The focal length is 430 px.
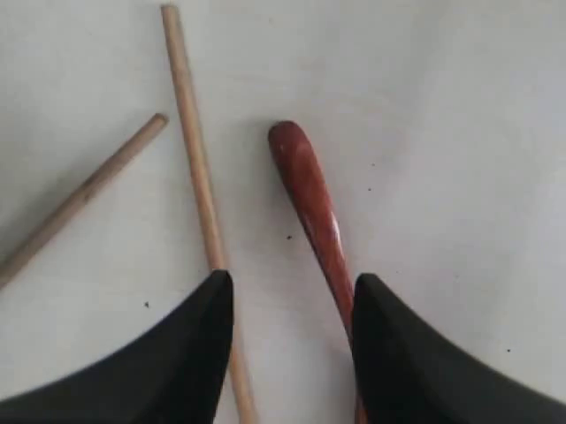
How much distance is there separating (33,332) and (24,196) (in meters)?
0.05

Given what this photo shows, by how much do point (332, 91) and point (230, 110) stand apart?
0.04 metres

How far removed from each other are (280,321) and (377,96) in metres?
0.10

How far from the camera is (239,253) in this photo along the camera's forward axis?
175mm

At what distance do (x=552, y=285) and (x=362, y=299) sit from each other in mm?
156

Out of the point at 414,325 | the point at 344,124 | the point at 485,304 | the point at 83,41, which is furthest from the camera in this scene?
the point at 485,304

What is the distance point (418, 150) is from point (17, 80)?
0.488 feet

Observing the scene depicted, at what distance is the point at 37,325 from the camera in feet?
0.54

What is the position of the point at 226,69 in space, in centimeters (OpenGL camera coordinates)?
(-2.0, 4.5, -15.6)

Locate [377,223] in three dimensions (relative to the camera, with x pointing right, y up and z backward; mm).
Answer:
(40, -12, -185)

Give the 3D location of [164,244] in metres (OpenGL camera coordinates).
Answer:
(-0.045, -0.019, -0.168)

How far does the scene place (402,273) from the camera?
0.19 meters

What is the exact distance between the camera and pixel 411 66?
0.17 metres

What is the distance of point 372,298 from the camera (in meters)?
0.10

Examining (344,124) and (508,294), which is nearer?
(344,124)

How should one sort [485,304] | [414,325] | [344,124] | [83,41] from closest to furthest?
[414,325] → [83,41] → [344,124] → [485,304]

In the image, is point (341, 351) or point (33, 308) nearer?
point (33, 308)

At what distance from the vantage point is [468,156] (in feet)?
0.61

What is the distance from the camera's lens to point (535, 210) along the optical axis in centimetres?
20.1

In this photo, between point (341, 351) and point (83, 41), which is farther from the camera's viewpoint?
point (341, 351)

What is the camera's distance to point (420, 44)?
0.555 ft

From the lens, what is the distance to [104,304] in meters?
0.17

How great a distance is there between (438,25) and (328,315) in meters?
0.13
